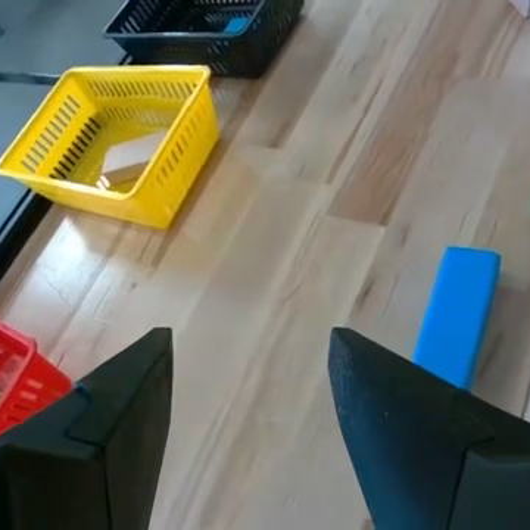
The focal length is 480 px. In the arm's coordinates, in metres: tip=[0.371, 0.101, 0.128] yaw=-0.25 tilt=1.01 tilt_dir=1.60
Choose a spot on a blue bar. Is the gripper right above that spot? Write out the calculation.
Blue bar: pixel (457, 312)
Where the gripper would land: (365, 471)
Gap right in the picture ≈ 0.056 m
Gap up in the picture ≈ 0.061 m
Picture right, in the arm's axes = (cos(yaw), sin(yaw)) = (cos(-0.25), sin(-0.25)) = (0.969, -0.247)
Picture up, in the arm's axes = (-sin(yaw), cos(yaw)) = (0.247, 0.969)
Move = gap right · picture right + gap up · picture up = 0.056 · (0.969, -0.247) + 0.061 · (0.247, 0.969) = (0.069, 0.045) m
New position = tip + move = (0.371, 0.101) + (0.069, 0.045) = (0.440, 0.146) m
Distance to move = √(0.069² + 0.045²) = 0.082 m
Lined up (within 0.02 m)? 0.082 ≥ 0.02, so no
